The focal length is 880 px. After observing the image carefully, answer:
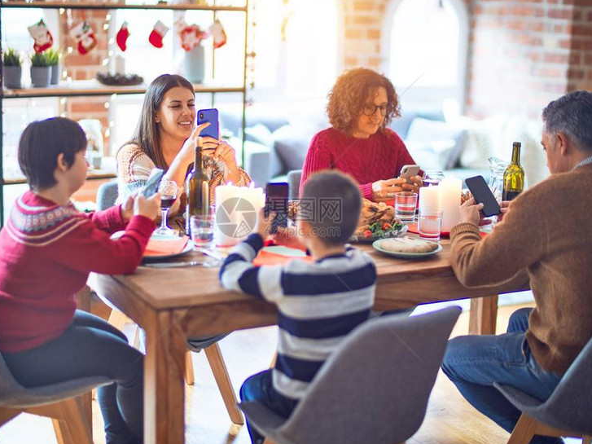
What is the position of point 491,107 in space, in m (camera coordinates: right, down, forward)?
(1.44, -0.84, 6.47)

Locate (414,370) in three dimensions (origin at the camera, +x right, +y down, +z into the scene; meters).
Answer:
(0.24, 0.30, 1.79)

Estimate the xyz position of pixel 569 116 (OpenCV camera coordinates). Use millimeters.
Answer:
(673, -260, 2165)

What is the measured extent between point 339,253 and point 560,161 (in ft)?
2.31

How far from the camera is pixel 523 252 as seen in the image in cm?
206

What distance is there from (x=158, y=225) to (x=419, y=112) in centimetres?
369

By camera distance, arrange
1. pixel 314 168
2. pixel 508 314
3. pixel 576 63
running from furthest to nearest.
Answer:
pixel 576 63 > pixel 508 314 > pixel 314 168

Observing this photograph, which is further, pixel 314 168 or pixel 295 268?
pixel 314 168

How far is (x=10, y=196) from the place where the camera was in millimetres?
5109

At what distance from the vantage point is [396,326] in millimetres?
1706

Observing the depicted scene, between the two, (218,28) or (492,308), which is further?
(218,28)

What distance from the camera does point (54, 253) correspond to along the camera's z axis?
2.00 metres

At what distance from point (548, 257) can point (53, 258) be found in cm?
116

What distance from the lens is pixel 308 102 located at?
608cm

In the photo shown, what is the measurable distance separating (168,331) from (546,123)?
110cm

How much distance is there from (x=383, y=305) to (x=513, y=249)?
1.12 ft

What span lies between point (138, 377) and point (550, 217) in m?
1.09

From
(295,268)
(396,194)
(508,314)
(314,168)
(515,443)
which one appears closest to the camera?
(295,268)

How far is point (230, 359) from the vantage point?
3369 millimetres

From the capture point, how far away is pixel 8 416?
2.09 metres

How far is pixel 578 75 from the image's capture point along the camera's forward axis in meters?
5.80

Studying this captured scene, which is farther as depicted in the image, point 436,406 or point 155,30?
point 155,30

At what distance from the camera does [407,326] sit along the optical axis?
1.72 metres
